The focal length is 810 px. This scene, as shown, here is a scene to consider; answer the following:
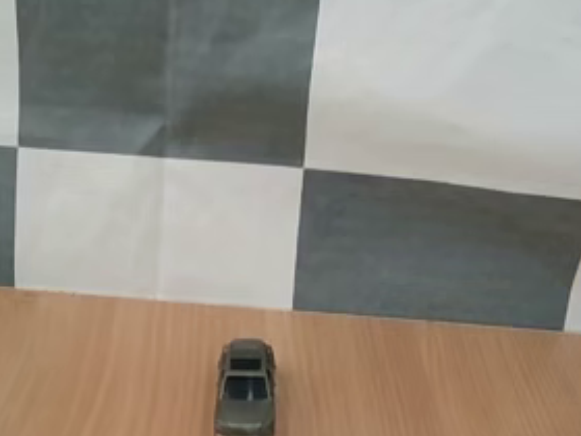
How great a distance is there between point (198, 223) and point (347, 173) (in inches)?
3.40

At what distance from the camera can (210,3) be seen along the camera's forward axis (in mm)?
421

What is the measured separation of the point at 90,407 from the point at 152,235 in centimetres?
12.0

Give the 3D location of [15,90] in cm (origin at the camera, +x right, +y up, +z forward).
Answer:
(-14.7, 6.8, 43.3)

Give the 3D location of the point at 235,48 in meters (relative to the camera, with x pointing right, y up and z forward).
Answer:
(-0.029, 0.086, 0.426)

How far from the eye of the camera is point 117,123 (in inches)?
17.28

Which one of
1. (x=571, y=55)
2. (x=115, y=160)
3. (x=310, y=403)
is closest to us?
(x=310, y=403)

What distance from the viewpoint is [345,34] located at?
0.420 meters

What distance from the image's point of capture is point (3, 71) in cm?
43.1

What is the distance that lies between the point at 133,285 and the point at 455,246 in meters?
0.181

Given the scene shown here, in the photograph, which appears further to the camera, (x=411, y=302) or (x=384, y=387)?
(x=411, y=302)

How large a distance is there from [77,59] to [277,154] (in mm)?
116

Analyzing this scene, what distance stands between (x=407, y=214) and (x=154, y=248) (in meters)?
0.141

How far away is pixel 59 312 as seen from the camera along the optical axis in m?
0.427

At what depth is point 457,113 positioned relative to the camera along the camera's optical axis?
1.399ft

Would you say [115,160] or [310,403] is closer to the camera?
[310,403]

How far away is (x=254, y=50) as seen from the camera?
426mm

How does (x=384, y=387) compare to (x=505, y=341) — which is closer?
(x=384, y=387)

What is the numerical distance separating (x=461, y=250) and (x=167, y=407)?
7.46 inches

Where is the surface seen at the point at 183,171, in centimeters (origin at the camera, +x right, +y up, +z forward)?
(-5.9, 2.5, 44.5)

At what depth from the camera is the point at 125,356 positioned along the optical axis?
396 millimetres

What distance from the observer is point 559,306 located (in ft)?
1.516

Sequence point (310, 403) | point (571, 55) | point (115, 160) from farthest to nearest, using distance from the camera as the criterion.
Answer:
1. point (115, 160)
2. point (571, 55)
3. point (310, 403)
